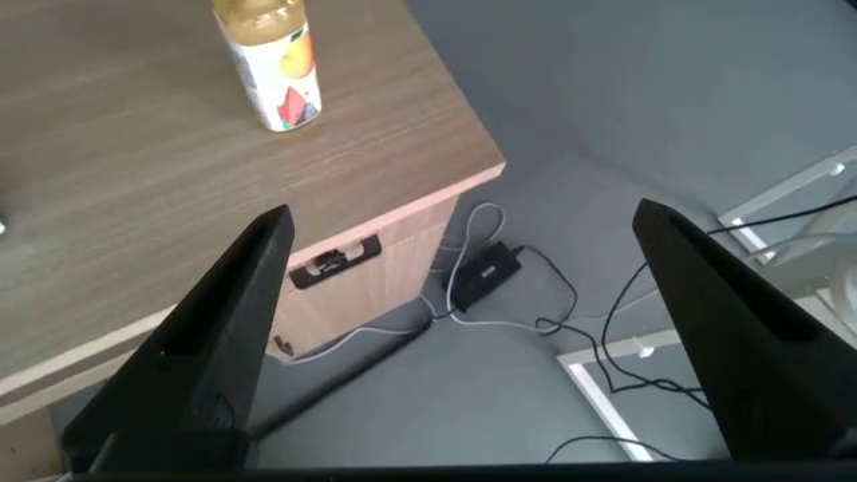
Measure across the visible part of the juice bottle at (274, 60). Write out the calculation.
Real size ≈ 6.1 cm
Edges: (237, 68), (313, 52)
Apparent size = √((313 − 237)² + (68 − 52)²) = 78 px
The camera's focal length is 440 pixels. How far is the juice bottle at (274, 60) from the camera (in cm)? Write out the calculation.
Distance from the camera = focal length × real size ÷ apparent size = 440 × 6.1 ÷ 78 = 34.4 cm
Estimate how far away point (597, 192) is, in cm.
135.8
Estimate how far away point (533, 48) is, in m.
1.575
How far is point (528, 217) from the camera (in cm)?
129.2
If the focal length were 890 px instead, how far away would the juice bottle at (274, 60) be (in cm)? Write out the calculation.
Distance from the camera = focal length × real size ÷ apparent size = 890 × 6.1 ÷ 78 = 69.6 cm
